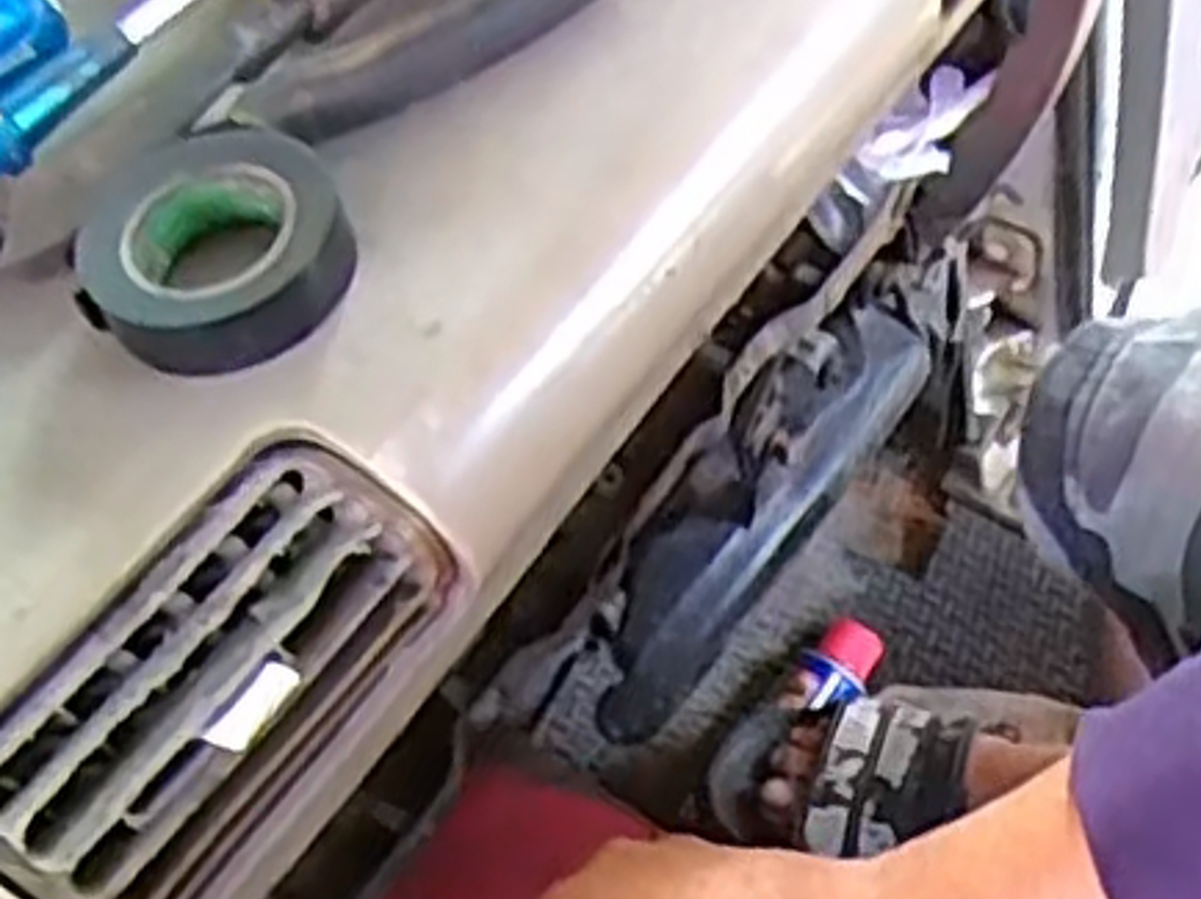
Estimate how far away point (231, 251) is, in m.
0.342
